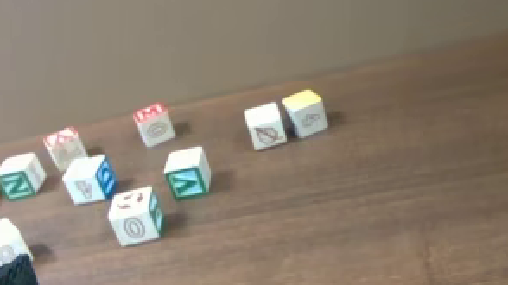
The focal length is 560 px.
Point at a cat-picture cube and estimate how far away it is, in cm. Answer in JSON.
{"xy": [187, 173], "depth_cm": 45.6}
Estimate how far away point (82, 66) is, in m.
0.621
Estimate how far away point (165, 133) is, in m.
0.567
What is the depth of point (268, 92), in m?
0.617
